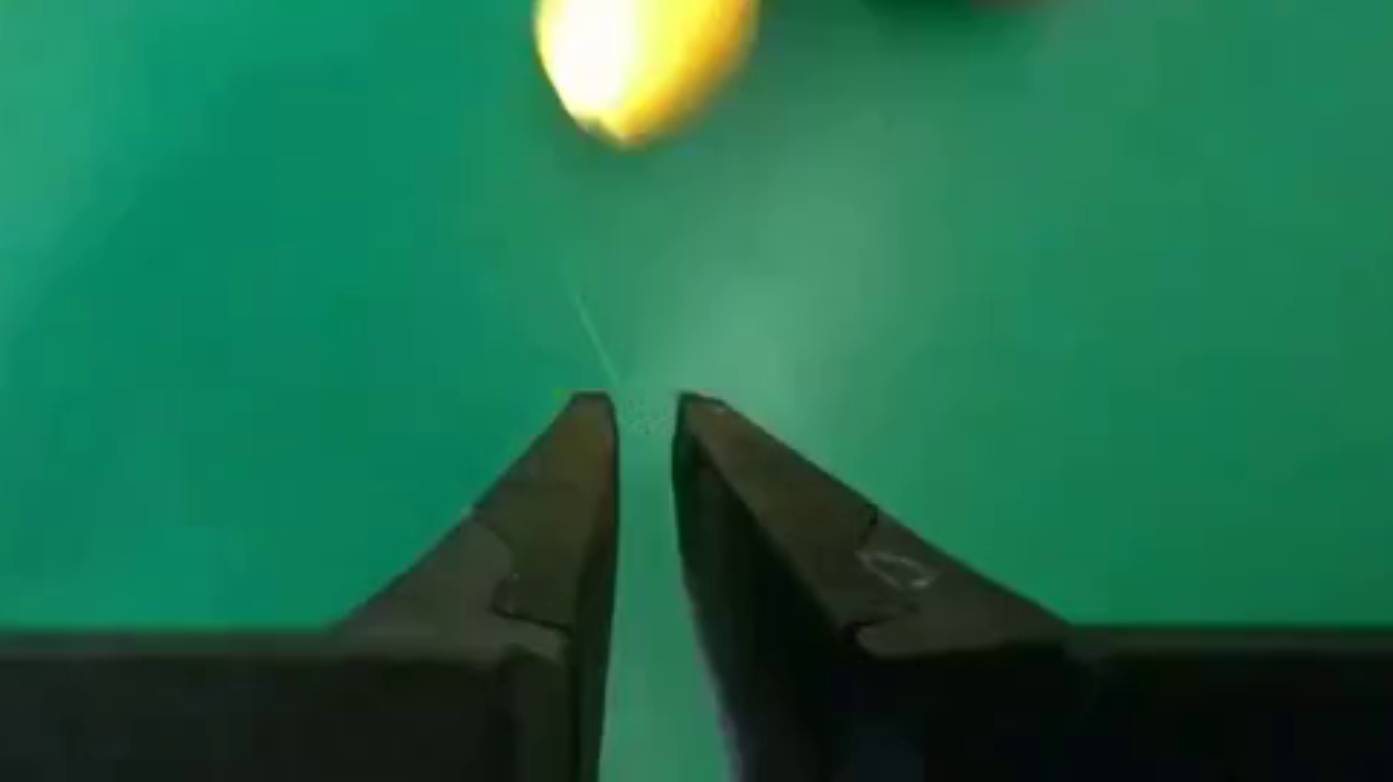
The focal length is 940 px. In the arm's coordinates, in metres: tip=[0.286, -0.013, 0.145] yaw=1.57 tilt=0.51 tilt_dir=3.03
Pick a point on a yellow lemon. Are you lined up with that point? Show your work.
Yellow lemon: pixel (647, 10)
Where the gripper would land: (565, 423)
Error right in the image ≈ 0.017 m
Error up in the image ≈ 0.100 m
Image right, in the arm's axes = (cos(yaw), sin(yaw)) = (cos(1.57), sin(1.57)) = (0.001, 1.000)
Image up, in the arm's axes = (-sin(yaw), cos(yaw)) = (-1.000, 0.001)
Move = error right × image right + error up × image up = 0.017 × (0.001, 1.000) + 0.100 × (-1.000, 0.001) = (-0.100, 0.017) m
Target = tip + move = (0.286, -0.013) + (-0.100, 0.017) = (0.186, 0.004) m
Length of the move = √((-0.100)² + 0.017²) = 0.101 m
Lined up (within 0.02 m)? 0.101 ≥ 0.02, so no
